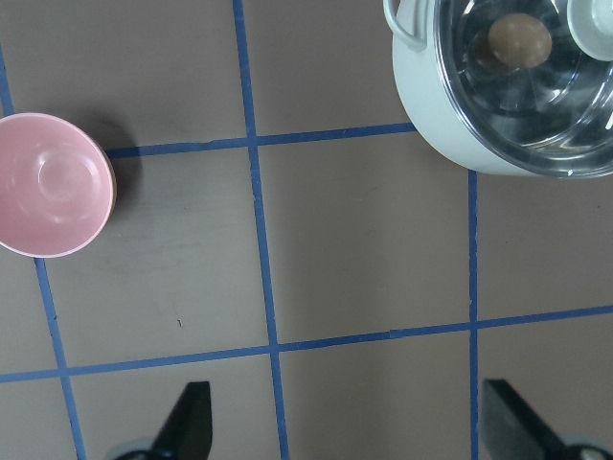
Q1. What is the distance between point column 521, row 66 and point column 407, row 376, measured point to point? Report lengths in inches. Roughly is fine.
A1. 14

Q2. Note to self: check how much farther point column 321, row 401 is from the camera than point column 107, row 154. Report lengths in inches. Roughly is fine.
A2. 3

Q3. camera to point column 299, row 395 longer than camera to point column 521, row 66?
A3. yes

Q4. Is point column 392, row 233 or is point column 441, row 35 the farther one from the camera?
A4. point column 392, row 233

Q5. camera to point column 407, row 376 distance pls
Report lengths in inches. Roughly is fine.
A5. 21

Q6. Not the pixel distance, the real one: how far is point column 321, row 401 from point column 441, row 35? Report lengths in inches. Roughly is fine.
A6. 16

